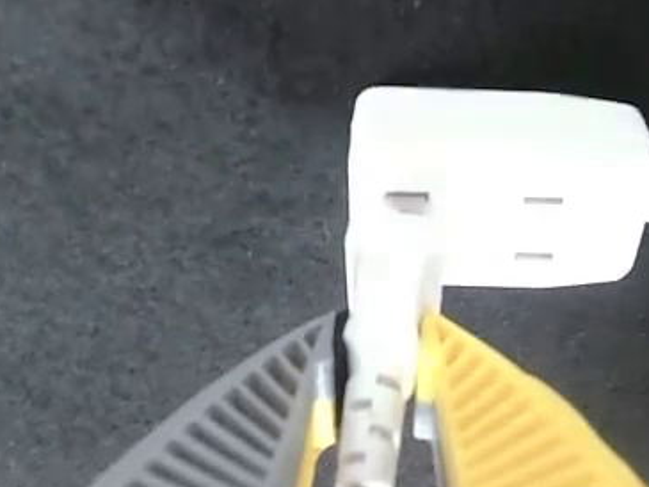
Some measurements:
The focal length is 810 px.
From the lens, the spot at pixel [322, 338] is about 12.1 centimeters away.
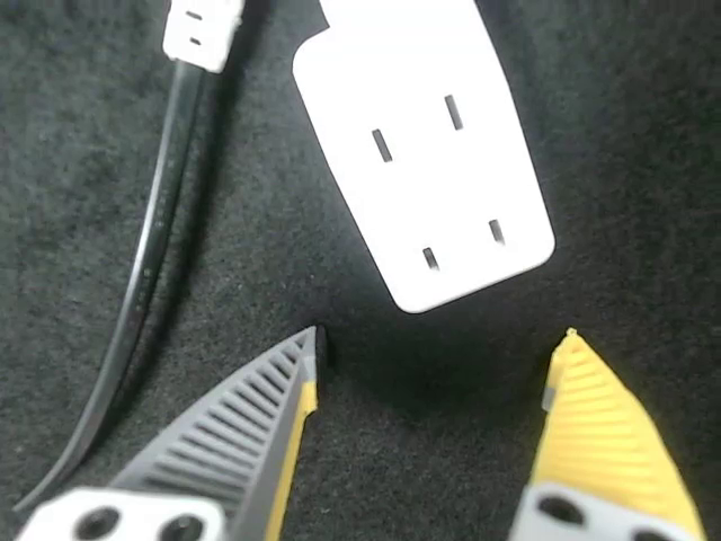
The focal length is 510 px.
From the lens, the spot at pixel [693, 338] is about 11.7 centimeters away.
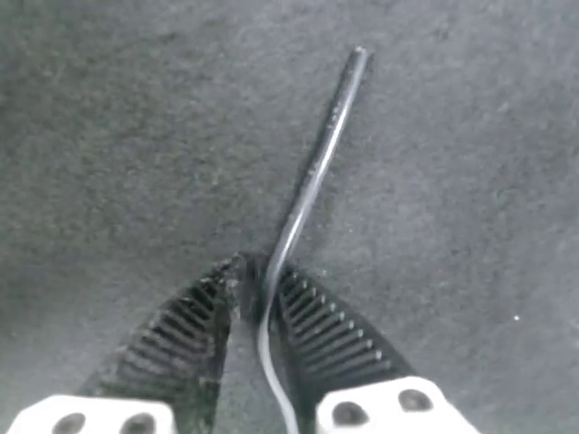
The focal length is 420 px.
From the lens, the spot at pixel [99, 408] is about 7.3 centimeters away.
